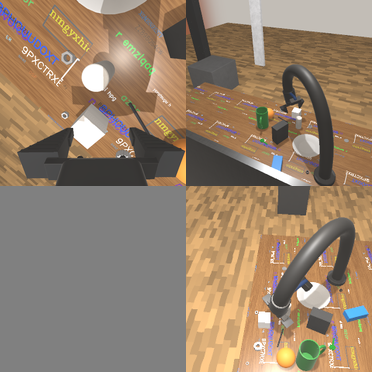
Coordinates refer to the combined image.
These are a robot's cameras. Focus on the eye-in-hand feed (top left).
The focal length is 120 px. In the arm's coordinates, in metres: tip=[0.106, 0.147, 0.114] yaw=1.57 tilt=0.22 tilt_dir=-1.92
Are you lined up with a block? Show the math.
Block: at (90, 126)
Where the gripper would land: (109, 105)
Gap right in the picture ≈ -0.024 m
Gap up in the picture ≈ -0.018 m
Picture right, in the arm's axes = (cos(yaw), sin(yaw)) = (cos(1.57), sin(1.57)) = (0.001, 1.000)
Picture up, in the arm's axes = (-sin(yaw), cos(yaw)) = (-1.000, 0.001)
Move = gap right × picture right + gap up × picture up = -0.024 × (0.001, 1.000) + (-0.018) × (-1.000, 0.001) = (0.018, -0.024) m
New position = tip + move = (0.106, 0.147) + (0.018, -0.024) = (0.124, 0.123) m
Distance to move = √(0.018² + (-0.024)²) = 0.030 m
Lined up (within 0.02 m)? 0.030 ≥ 0.02, so no
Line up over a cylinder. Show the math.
Cylinder: at (97, 75)
Where the gripper would land: (109, 105)
Gap right in the picture ≈ -0.005 m
Gap up in the picture ≈ 0.067 m
Picture right, in the arm's axes = (cos(yaw), sin(yaw)) = (cos(1.57), sin(1.57)) = (0.001, 1.000)
Picture up, in the arm's axes = (-sin(yaw), cos(yaw)) = (-1.000, 0.001)
Move = gap right × picture right + gap up × picture up = -0.005 × (0.001, 1.000) + 0.067 × (-1.000, 0.001) = (-0.067, -0.005) m
New position = tip + move = (0.106, 0.147) + (-0.067, -0.005) = (0.039, 0.142) m
Distance to move = √((-0.067)² + (-0.005)²) = 0.067 m
Lined up to begin with (within 0.02 m)? 0.067 ≥ 0.02, so no
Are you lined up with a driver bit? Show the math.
Driver bit: at (138, 117)
Where the gripper would land: (109, 105)
Gap right in the picture ≈ 0.052 m
Gap up in the picture ≈ -0.017 m
Picture right, in the arm's axes = (cos(yaw), sin(yaw)) = (cos(1.57), sin(1.57)) = (0.001, 1.000)
Picture up, in the arm's axes = (-sin(yaw), cos(yaw)) = (-1.000, 0.001)
Move = gap right × picture right + gap up × picture up = 0.052 × (0.001, 1.000) + (-0.017) × (-1.000, 0.001) = (0.017, 0.052) m
New position = tip + move = (0.106, 0.147) + (0.017, 0.052) = (0.123, 0.199) m
Distance to move = √(0.017² + 0.052²) = 0.055 m
Lined up (within 0.02 m)? 0.055 ≥ 0.02, so no
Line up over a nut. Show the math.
Nut: at (63, 115)
Where the gripper would land: (109, 105)
Gap right in the picture ≈ -0.094 m
Gap up in the picture ≈ -0.030 m
Picture right, in the arm's axes = (cos(yaw), sin(yaw)) = (cos(1.57), sin(1.57)) = (0.001, 1.000)
Picture up, in the arm's axes = (-sin(yaw), cos(yaw)) = (-1.000, 0.001)
Move = gap right × picture right + gap up × picture up = -0.094 × (0.001, 1.000) + (-0.030) × (-1.000, 0.001) = (0.030, -0.094) m
New position = tip + move = (0.106, 0.147) + (0.030, -0.094) = (0.136, 0.053) m
Distance to move = √(0.030² + (-0.094)²) = 0.099 m
Lined up to begin with (within 0.02 m)? 0.099 ≥ 0.02, so no
